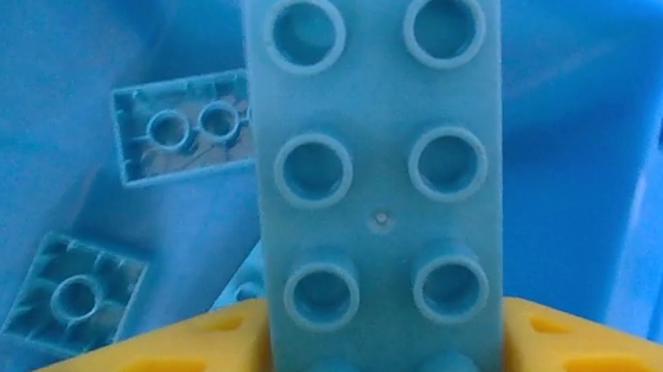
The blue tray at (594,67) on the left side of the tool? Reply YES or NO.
NO

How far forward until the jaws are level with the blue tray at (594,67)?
6.7 cm

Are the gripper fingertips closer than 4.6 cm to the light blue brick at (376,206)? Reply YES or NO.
YES

